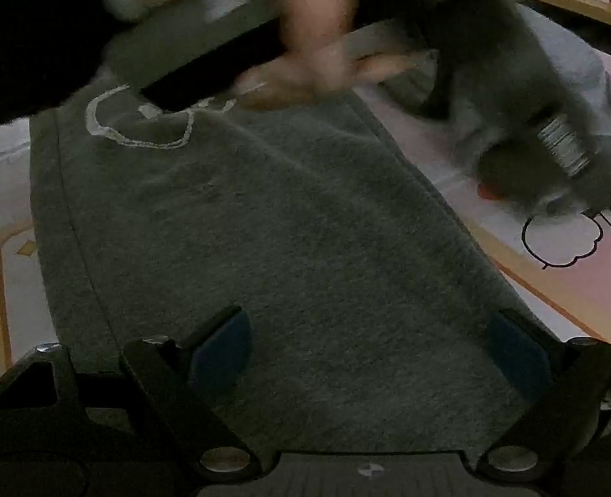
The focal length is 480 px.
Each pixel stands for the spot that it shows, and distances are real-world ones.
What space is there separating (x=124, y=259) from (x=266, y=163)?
0.249 feet

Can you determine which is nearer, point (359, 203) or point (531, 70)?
point (531, 70)

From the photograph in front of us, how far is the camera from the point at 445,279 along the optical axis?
157 millimetres

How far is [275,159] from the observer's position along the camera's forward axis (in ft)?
0.711

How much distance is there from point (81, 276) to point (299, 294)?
0.088m

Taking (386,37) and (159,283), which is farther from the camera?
(159,283)

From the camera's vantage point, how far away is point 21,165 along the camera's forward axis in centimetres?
28.1

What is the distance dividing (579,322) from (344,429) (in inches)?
3.97

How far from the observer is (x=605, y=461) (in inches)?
1.98

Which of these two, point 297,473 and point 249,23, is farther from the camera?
point 249,23

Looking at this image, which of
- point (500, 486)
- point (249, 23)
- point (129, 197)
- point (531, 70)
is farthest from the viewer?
point (129, 197)

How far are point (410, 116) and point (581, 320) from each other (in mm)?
174

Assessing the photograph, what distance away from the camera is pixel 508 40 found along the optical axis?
11.9 centimetres

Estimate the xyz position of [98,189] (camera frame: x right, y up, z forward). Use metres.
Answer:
(-0.100, 0.026, 0.219)

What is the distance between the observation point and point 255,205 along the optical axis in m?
0.199

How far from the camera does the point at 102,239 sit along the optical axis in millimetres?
193

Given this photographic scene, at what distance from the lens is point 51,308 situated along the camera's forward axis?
6.78 inches

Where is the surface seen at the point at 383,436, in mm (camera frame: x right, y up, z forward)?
(20, -51, 123)

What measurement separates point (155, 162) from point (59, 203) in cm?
5.3

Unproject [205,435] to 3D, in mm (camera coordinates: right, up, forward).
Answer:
(-15, -27, 66)

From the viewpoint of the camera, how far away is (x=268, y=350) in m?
0.147

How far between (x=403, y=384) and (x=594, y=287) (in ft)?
0.327

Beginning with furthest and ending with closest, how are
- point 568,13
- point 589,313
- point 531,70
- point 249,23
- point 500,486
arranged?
point 568,13, point 589,313, point 249,23, point 531,70, point 500,486
